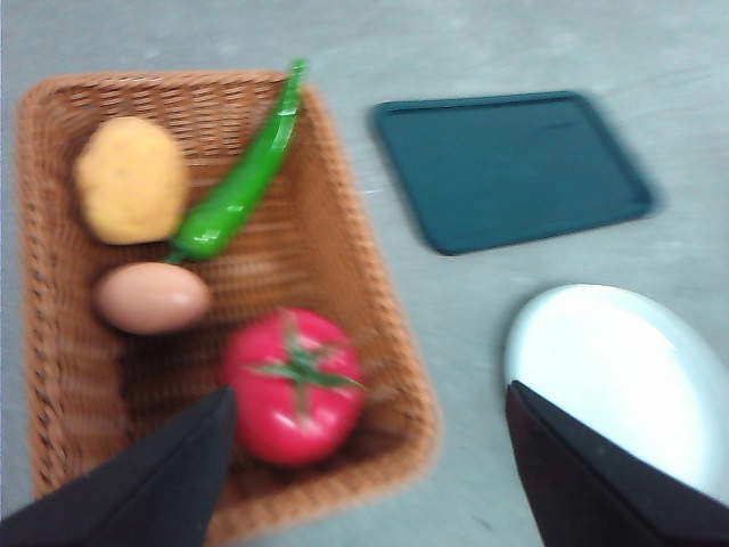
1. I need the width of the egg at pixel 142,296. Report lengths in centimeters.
Around 4.2 cm.
